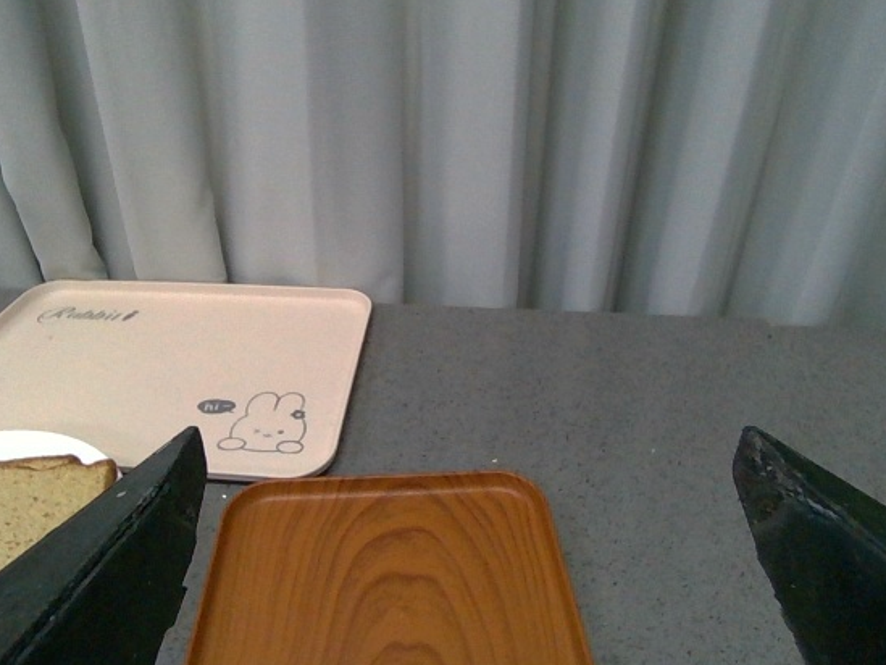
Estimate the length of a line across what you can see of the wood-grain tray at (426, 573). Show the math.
Actual size ≈ 21.9 cm
Edges: (208, 574), (565, 574)
Size in the image = 565 − 208 = 357 px
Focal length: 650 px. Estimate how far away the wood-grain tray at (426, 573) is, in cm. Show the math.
Distance = focal length × actual size / size in the image = 650 × 21.9 / 357 = 39.9 cm
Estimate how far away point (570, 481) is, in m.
0.47
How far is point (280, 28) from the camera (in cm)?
53.9
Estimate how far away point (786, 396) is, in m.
0.55
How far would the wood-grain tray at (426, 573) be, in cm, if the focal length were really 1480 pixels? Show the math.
Distance = focal length × actual size / size in the image = 1480 × 21.9 / 357 = 90.8 cm
